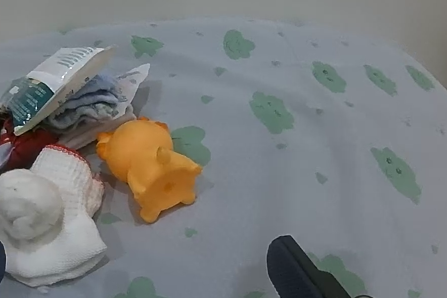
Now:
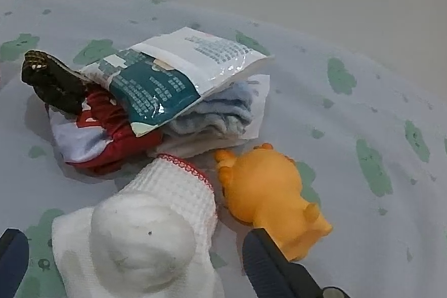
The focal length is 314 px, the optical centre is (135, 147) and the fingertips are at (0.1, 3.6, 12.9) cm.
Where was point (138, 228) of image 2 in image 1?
[9, 188]
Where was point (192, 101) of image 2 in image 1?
[48, 101]
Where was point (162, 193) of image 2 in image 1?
[44, 171]
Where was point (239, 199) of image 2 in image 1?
[115, 165]
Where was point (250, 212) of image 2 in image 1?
[125, 173]
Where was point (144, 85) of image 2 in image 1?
[21, 100]
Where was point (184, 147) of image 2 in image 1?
[75, 139]
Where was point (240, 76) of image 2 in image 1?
[88, 71]
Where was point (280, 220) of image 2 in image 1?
[143, 171]
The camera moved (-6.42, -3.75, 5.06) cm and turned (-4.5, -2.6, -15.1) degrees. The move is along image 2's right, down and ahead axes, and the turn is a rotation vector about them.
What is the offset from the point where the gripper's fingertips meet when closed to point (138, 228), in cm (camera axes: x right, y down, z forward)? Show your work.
In image 1: (9, 188)
Lens distortion: too large to triangulate
Depth by eye: about 11.3 cm
Right of the camera = (x - centre x) * depth / focal length = (138 - 135) * 11.3 / 314 = 0.1 cm
Down from the camera = (y - centre y) * depth / focal length = (228 - 147) * 11.3 / 314 = 2.9 cm
Offset = (right, down, depth) - fingertips = (0.1, 2.9, 11.3) - (0.1, 3.6, 12.9) = (0.0, -0.7, -1.6) cm
Between the fingers? maybe
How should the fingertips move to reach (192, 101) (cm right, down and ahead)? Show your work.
In image 1: (48, 101)
Lens distortion: small
With the camera's turn undone = (48, 101) rotated by (4.5, 2.6, 15.1) degrees = (80, 57)
Parallax in x = 80 - 192 = -112 px
Pixels from centre = 80 - 135 = -55 px
Depth = (focal length * move right - pixels from centre * move ahead) / parallax = (314 * (-6.42) - (-55) * 5.06) / (-112) = (-2015.88 - (-278.3)) / (-112) = -1737.58 / (-112) = 15.5 cm
Right of the camera = (x - centre x) * depth / focal length = (192 - 135) * 15.5 / 314 = 2.8 cm
Down from the camera = (y - centre y) * depth / focal length = (101 - 147) * 15.5 / 314 = -2.3 cm
Offset = (right, down, depth) - fingertips = (2.8, -2.3, 15.5) - (0.1, 3.6, 12.9) = (2.7, -5.9, 2.6) cm
Between the fingers? no
